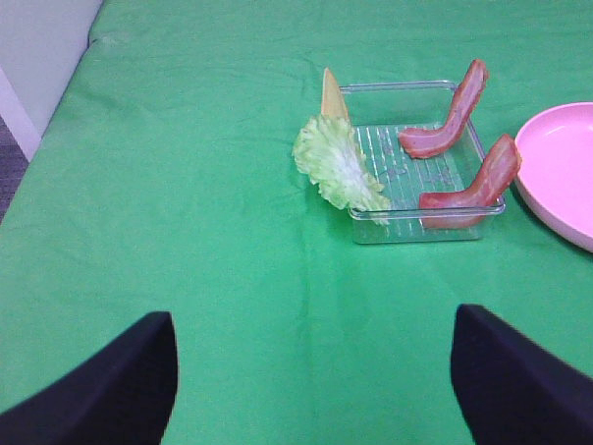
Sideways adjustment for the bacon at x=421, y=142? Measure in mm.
127 right
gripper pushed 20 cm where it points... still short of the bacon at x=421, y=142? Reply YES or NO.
YES
